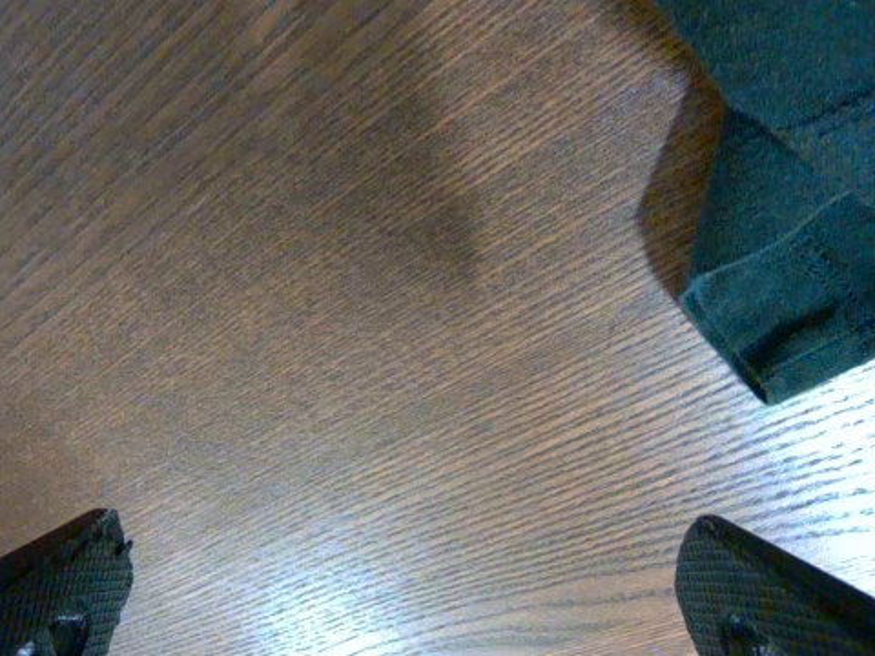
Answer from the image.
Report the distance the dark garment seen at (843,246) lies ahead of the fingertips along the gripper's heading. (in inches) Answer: 1.8 in.
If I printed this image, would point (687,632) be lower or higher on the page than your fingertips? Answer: Lower.
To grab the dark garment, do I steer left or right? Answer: Right.
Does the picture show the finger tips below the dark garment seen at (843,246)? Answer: Yes.
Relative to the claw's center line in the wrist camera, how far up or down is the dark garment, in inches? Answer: Up 1.4 in.
